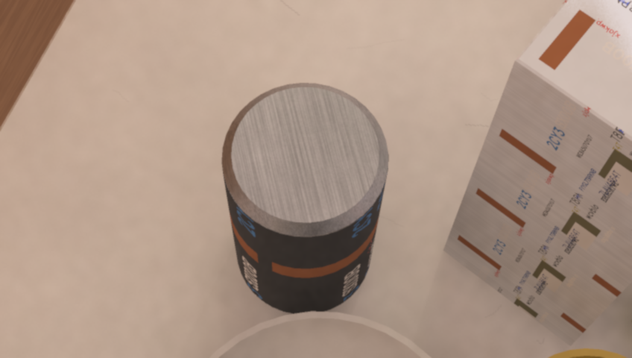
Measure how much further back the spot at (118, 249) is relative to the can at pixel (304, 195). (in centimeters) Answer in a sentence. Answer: The spot at (118, 249) is more remote from the camera than the can at pixel (304, 195) by 11.9 cm.
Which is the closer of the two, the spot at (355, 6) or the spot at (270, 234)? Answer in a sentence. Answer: Between the spot at (270, 234) and the spot at (355, 6), the nearer to the camera turns out to be the spot at (270, 234).
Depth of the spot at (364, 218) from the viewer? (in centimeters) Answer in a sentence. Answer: From where the picture was taken, the spot at (364, 218) is about 43.4 cm away.
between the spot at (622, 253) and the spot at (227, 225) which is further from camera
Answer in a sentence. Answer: In this photo, of the spot at (622, 253) and the spot at (227, 225), the more distant one is the spot at (227, 225).
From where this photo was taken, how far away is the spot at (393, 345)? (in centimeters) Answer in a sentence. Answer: As far as I can tell, the spot at (393, 345) is 49.2 cm from the camera.
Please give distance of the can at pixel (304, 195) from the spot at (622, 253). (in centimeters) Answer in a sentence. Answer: The spot at (622, 253) lies at a distance from the can at pixel (304, 195) of about 12.3 cm.
